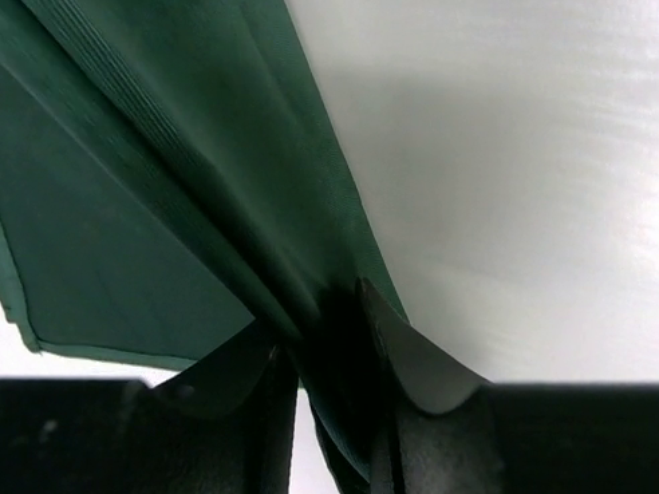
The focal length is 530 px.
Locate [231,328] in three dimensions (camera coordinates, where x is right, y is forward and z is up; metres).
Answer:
(-0.038, 0.204, -0.031)

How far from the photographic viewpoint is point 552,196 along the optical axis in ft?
0.46

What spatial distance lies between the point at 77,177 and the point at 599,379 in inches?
7.59

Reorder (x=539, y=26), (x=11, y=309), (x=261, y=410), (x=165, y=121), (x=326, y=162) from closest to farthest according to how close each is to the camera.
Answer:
1. (x=261, y=410)
2. (x=165, y=121)
3. (x=539, y=26)
4. (x=326, y=162)
5. (x=11, y=309)

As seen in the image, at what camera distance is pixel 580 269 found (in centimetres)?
14.6

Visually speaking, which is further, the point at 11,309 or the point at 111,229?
the point at 11,309

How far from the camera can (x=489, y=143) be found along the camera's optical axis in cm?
13.8

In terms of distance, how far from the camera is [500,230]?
5.86 inches

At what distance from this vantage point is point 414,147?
0.479ft

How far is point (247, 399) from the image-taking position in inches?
2.75

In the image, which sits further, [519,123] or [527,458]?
[519,123]

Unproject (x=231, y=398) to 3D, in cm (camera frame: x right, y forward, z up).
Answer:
(-1.3, 7.1, -2.0)

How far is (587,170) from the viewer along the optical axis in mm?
132

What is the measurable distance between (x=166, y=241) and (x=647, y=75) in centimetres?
15.9

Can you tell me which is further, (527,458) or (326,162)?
(326,162)

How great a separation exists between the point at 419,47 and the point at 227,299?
11.4 cm

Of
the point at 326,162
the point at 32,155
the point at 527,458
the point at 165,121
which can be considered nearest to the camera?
the point at 527,458

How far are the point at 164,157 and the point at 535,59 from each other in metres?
0.09

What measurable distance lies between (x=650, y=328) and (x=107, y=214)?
0.19 meters

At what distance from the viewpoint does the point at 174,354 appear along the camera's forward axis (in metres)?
0.23

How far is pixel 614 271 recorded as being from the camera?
14.3 cm

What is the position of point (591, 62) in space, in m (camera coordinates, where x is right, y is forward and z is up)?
(0.062, 0.120, 0.043)

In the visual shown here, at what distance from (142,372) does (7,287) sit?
0.08 meters
